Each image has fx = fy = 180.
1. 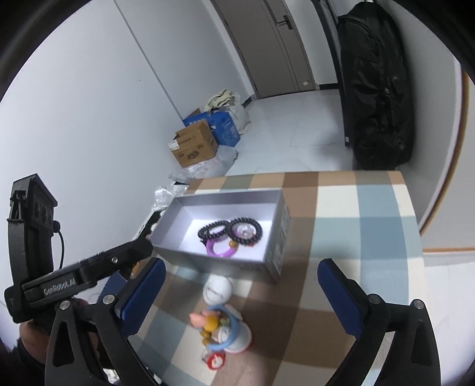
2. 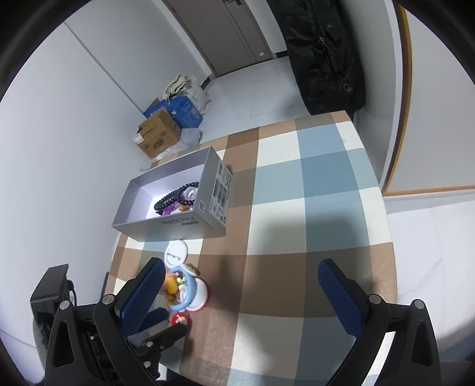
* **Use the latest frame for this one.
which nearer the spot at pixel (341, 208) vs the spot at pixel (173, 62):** The spot at pixel (341, 208)
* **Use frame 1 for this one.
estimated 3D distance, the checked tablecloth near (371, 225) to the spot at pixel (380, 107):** 0.268 m
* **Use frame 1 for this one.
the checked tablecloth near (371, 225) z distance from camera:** 0.192 m
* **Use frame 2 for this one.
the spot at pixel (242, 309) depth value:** 0.160 m
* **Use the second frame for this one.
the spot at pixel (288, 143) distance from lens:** 0.249 m
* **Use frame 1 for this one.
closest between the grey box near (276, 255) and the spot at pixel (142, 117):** The grey box near (276, 255)
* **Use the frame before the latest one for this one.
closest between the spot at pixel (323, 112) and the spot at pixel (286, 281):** The spot at pixel (286, 281)
